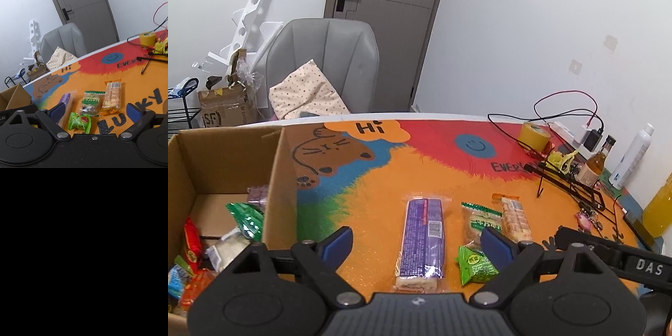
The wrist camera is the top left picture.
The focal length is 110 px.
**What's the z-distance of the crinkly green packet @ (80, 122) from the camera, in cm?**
22.2

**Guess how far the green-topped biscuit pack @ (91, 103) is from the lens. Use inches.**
10.3

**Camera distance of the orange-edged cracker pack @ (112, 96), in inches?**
10.0

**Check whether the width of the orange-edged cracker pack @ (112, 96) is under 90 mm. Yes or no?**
Yes

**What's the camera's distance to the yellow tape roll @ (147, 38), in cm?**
39.9

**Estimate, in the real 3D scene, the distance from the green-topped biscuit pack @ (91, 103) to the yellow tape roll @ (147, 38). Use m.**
0.353

